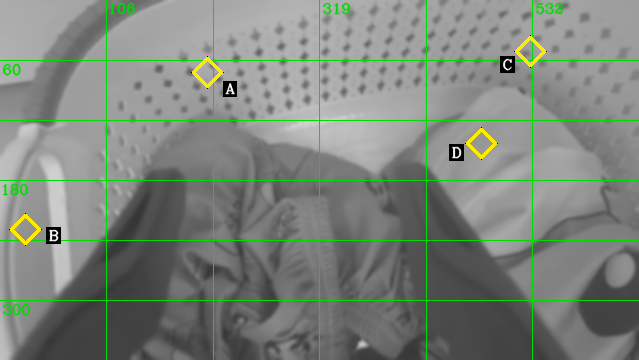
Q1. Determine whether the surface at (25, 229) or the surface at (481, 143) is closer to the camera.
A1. Going with the surface at (25, 229).

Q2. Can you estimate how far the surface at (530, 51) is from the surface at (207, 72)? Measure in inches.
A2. About 6.7 inches.

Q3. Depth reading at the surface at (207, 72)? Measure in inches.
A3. Close to 10.4 inches.

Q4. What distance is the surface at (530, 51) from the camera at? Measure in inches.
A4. About 11.2 inches.

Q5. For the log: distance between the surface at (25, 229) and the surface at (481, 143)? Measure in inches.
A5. 8.1 inches

